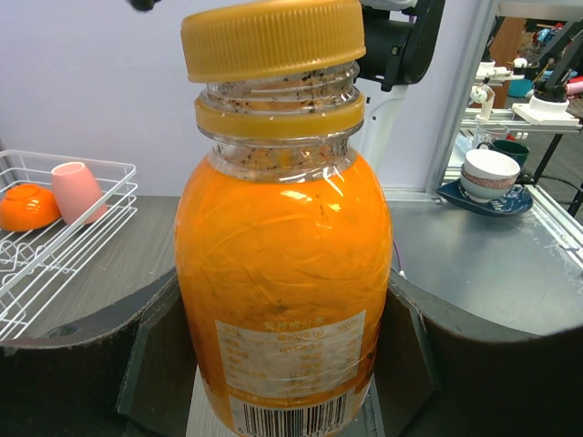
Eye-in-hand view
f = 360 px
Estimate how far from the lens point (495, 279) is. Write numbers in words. Sixty-four centimetres
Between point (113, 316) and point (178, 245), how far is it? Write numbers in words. Two centimetres
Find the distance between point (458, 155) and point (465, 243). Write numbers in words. Thirty-seven centimetres
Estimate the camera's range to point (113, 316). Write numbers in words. Eight centimetres
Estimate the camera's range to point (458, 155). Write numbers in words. Ninety-eight centimetres
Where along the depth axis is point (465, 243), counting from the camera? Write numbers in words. Seventy-two centimetres
